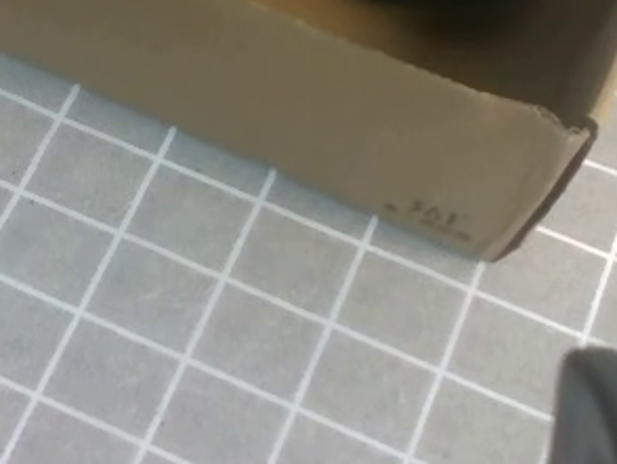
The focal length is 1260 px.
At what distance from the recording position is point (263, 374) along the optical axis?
1.685 ft

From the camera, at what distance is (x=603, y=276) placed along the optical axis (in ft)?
1.802

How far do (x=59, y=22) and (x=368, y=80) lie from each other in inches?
5.49

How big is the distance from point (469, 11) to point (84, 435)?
0.260m

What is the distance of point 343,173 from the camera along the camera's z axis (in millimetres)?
524

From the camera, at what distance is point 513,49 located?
583 millimetres

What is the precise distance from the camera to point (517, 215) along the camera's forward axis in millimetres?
495

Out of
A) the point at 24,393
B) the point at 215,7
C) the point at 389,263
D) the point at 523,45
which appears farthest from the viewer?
the point at 523,45

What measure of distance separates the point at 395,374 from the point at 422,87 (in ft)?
0.441

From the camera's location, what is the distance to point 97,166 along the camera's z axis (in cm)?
54.1

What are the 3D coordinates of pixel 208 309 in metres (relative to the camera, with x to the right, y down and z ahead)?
(-0.041, 0.032, 0.522)

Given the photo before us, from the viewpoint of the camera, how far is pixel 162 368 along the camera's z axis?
0.509 meters

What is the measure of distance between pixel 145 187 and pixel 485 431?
172 mm

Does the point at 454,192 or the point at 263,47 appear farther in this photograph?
the point at 454,192

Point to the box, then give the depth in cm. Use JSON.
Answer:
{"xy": [198, 64], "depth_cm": 49.0}

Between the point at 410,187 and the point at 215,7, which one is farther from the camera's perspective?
the point at 410,187

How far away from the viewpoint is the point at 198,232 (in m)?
0.535

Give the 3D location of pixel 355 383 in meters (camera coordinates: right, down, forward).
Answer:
(0.019, 0.061, 0.517)
